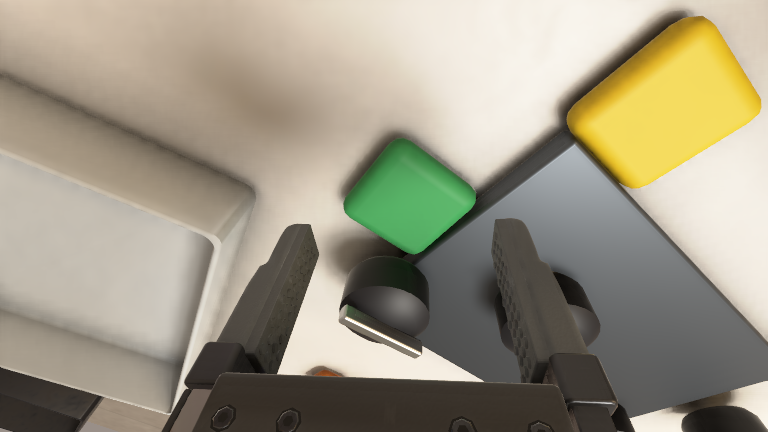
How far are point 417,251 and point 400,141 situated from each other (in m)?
0.071

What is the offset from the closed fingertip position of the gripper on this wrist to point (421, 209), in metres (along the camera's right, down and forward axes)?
(0.014, -0.012, 0.055)

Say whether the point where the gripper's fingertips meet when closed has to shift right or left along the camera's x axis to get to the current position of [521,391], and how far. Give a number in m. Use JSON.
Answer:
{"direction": "right", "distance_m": 0.019}

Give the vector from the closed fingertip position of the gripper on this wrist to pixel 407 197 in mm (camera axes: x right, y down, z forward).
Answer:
(6, -18, 51)

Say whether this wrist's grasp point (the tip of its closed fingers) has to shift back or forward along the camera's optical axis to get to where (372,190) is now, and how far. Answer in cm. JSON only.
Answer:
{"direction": "forward", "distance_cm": 5.1}

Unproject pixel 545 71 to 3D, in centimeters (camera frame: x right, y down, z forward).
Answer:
(7.5, -6.7, 15.4)

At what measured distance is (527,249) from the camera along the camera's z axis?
10.5cm

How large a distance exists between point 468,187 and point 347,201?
0.224 ft

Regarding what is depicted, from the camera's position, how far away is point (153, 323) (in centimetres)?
30.6

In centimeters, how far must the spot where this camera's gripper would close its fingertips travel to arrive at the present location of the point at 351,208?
6.7

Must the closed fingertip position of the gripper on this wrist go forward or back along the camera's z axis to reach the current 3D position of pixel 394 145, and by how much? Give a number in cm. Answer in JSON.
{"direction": "forward", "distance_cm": 3.9}

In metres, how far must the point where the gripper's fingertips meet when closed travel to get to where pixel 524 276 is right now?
0.049

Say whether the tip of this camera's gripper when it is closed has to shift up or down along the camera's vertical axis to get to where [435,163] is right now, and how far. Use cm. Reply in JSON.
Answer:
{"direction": "up", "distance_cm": 3.6}

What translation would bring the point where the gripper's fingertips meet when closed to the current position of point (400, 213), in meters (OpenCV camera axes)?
(0.003, -0.010, 0.058)

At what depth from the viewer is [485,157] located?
0.598 ft

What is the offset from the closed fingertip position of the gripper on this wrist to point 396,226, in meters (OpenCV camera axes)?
(0.001, -0.002, 0.064)

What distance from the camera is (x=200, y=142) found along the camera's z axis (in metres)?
0.193

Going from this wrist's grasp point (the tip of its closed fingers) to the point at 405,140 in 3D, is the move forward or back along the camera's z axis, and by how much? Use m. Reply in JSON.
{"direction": "forward", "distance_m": 0.041}

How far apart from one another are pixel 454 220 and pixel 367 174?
0.183 feet

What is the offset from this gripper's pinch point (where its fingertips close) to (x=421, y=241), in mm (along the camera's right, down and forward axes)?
(16, 7, 69)
